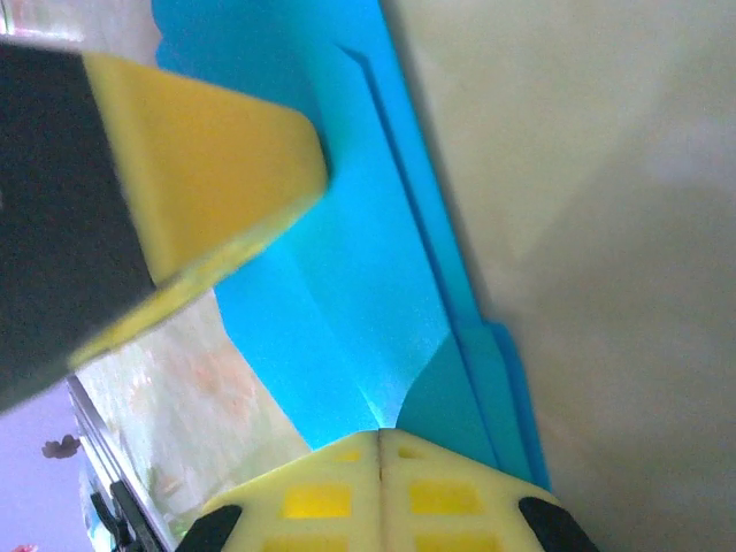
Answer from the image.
Range to the spot at [531, 312], in inches? Format: JSON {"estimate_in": 2.6}
Range to the paper seen at [345, 265], in inches? Format: JSON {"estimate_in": 3.7}
Range to the spot at [482, 45], in inches? Format: JSON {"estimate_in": 2.4}
Range to the spot at [510, 85], in inches? Format: JSON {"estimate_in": 2.4}
